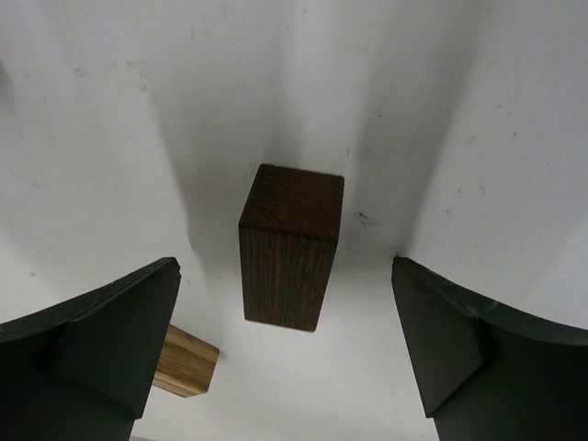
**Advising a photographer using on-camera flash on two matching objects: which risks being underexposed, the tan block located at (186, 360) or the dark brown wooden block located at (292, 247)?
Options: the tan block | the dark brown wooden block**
the tan block

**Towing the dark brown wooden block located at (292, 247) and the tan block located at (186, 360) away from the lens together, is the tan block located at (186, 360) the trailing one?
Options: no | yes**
no

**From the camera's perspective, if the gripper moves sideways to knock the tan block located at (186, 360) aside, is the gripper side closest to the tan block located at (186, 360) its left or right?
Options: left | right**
left

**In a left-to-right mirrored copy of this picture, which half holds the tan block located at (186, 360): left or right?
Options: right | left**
right

